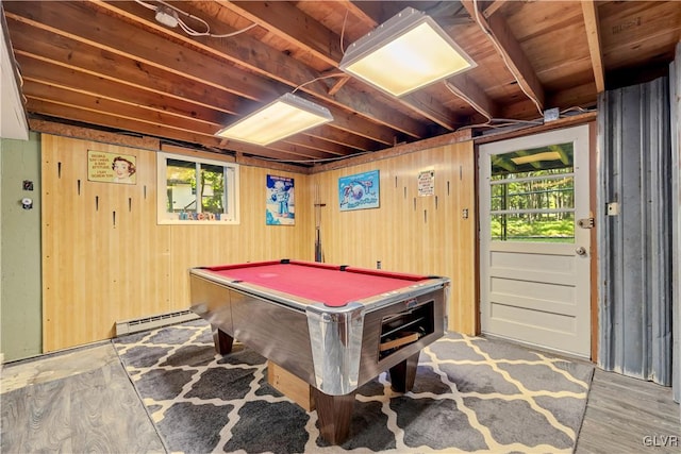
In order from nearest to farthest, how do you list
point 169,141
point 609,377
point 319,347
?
1. point 319,347
2. point 609,377
3. point 169,141

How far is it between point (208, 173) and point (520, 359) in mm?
4332

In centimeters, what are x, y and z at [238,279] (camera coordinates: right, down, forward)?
(-83, 43, 244)

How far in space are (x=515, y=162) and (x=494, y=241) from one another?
2.87 feet

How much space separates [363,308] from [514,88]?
2.64 meters

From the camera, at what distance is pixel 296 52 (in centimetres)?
222

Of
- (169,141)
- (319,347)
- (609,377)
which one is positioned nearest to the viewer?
(319,347)

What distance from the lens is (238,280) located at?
89.4 inches

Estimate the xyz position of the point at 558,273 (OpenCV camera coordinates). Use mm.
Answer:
(2101, 452, 2885)

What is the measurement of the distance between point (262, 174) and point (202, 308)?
104 inches

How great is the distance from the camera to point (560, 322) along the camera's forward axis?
2871mm

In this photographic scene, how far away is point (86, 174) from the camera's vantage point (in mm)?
3234

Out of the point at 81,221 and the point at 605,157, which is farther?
the point at 81,221

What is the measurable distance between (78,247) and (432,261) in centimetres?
397

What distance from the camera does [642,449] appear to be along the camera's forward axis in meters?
1.63

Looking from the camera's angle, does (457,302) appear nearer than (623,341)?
No

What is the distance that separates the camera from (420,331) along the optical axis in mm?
2016

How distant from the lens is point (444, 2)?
1.61m

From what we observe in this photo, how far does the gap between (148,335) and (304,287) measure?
96.2 inches

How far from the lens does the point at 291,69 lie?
2271 millimetres

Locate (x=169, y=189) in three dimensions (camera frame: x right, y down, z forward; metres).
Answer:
(-2.23, -0.49, 3.90)

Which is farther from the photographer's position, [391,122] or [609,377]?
[391,122]

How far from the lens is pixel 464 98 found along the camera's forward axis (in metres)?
2.54
